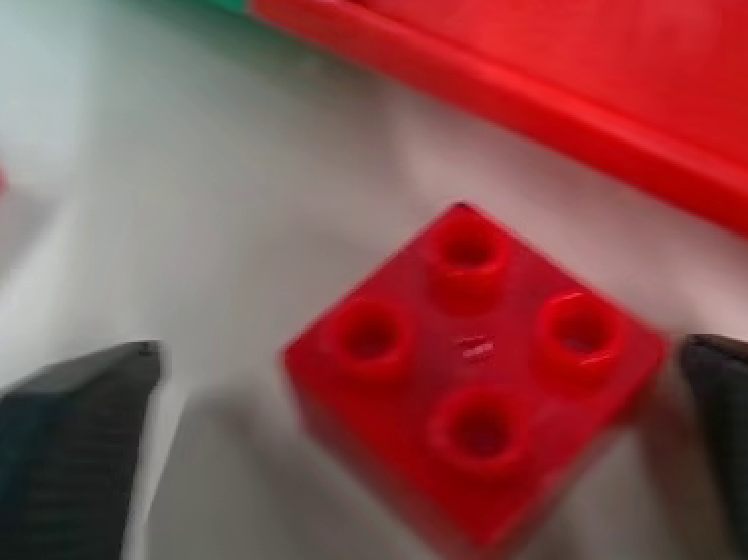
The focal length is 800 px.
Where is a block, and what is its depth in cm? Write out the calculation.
Location: (472, 385)
Endpoints: (357, 286), (578, 469)
Apparent span = sqrt((578 - 357)^2 + (469 - 286)^2) = 287 px
Actual span ≈ 3.2 cm
Depth = focal length * actual span / apparent span = 800 * 3.2 / 287 = 8.9 cm
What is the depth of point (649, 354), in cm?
8.9
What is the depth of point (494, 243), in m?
0.09
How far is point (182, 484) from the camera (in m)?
0.10
